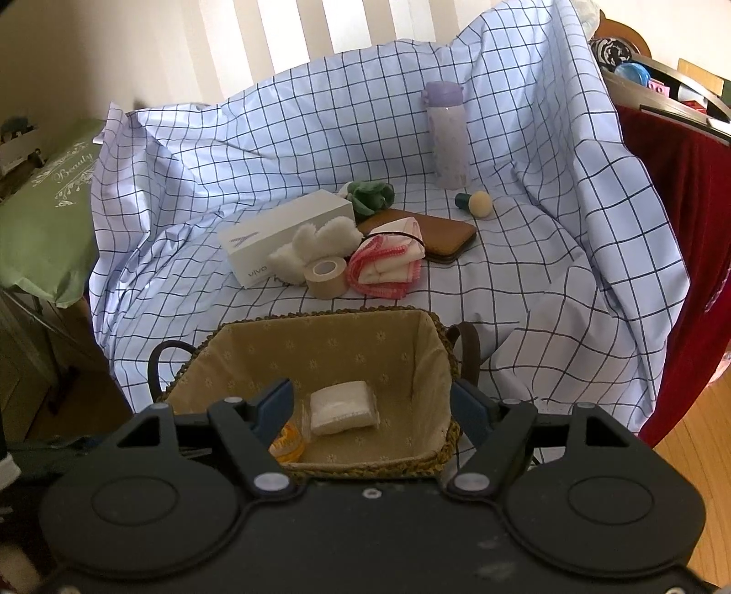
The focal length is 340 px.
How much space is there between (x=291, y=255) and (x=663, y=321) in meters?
0.408

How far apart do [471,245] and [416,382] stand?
18.5 cm

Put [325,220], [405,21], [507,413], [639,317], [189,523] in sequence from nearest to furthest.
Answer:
[189,523] < [507,413] < [639,317] < [325,220] < [405,21]

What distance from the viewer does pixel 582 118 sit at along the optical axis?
0.299m

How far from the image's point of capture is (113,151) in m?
0.480

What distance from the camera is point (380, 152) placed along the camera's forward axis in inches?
23.60

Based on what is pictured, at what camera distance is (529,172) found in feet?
1.586

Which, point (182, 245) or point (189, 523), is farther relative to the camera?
point (182, 245)

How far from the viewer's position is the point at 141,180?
0.490 meters

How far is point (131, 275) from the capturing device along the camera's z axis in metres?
0.464

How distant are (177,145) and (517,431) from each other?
0.740 meters

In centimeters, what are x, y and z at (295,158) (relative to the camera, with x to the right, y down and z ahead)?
(-15.3, -27.6, 60.9)

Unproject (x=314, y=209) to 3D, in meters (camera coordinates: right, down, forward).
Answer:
(-0.082, -0.125, 0.450)

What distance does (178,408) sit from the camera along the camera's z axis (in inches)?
9.64

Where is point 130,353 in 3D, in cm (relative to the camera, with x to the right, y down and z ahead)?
(-33.2, 7.2, 37.4)

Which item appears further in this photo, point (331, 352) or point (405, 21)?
point (405, 21)

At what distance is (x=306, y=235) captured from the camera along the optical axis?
372mm

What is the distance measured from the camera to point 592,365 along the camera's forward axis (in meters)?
0.293

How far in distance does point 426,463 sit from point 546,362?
20.0cm

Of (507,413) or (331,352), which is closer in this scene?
(507,413)

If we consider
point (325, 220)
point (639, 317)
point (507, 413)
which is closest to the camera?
point (507, 413)

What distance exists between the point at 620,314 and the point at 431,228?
0.248 metres

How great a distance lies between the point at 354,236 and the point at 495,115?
38.5 centimetres
